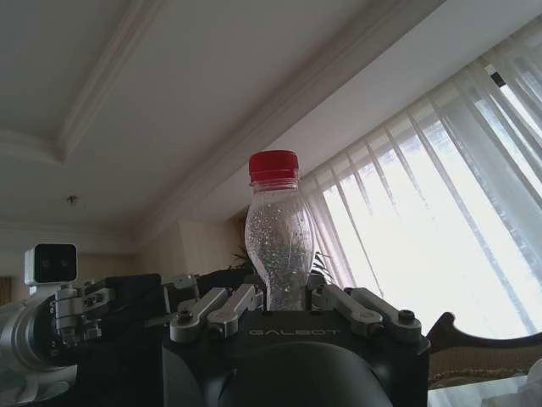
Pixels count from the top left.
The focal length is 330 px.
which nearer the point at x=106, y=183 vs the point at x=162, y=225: the point at x=106, y=183
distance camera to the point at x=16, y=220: 2.5 m
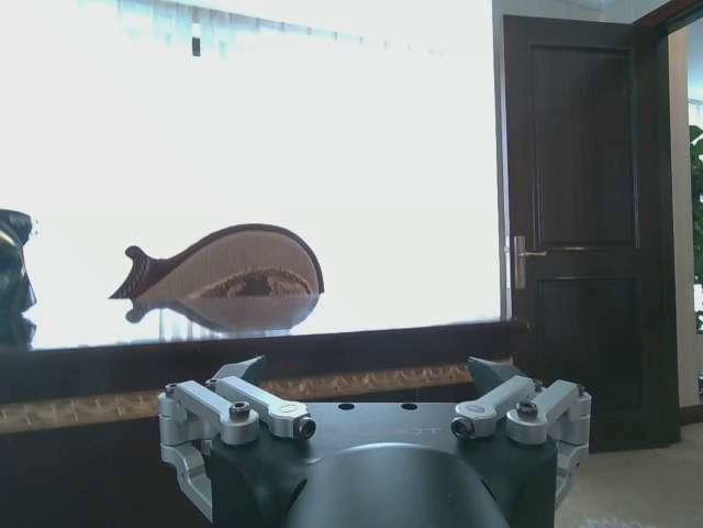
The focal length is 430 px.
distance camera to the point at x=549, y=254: 1.8 m
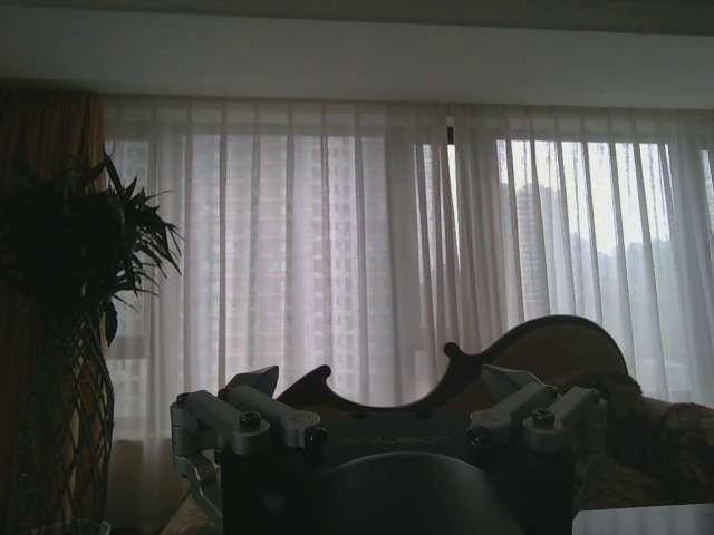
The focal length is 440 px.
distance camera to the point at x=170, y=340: 2.3 m
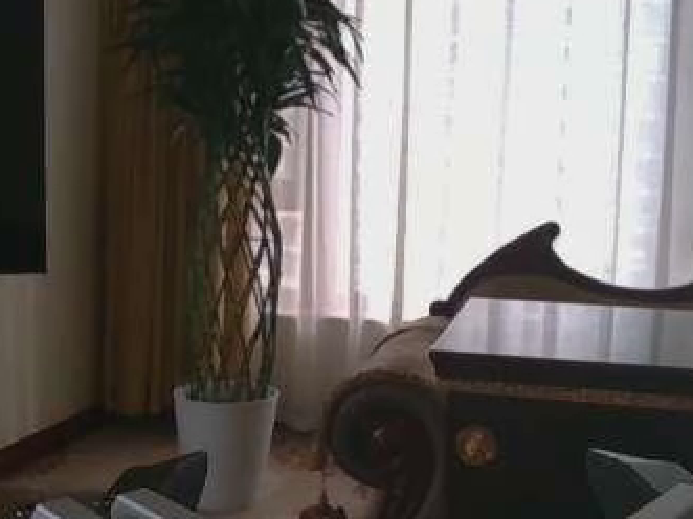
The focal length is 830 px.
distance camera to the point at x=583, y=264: 2.9 m
